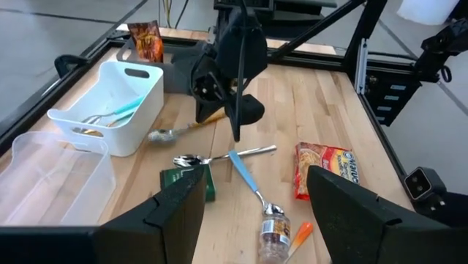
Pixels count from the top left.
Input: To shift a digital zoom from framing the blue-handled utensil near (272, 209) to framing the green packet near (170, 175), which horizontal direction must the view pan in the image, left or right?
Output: left
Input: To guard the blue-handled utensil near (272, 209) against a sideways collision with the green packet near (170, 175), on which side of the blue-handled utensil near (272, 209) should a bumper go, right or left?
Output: left
